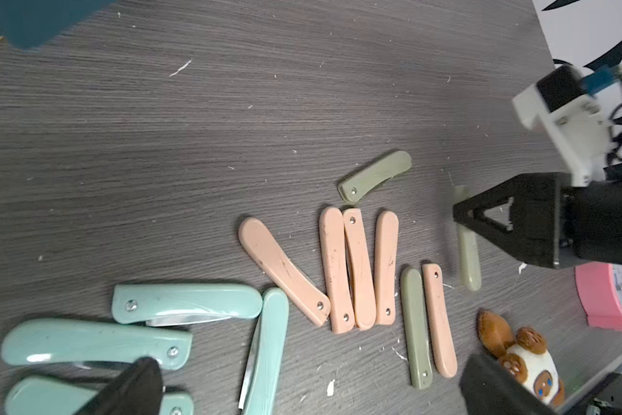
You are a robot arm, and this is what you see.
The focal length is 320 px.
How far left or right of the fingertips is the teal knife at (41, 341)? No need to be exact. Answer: Left: 0.15 metres.
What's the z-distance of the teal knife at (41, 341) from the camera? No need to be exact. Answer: 0.18 metres.
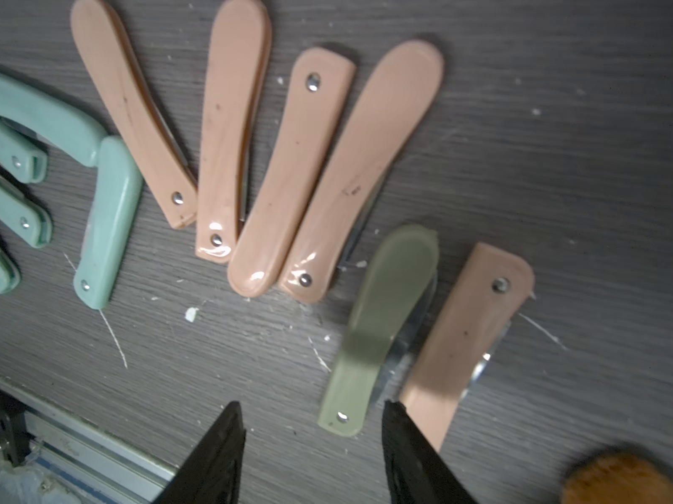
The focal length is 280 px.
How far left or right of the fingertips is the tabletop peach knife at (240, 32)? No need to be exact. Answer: Left: 0.03 metres.
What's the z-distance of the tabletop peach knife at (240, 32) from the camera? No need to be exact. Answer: 0.10 metres.
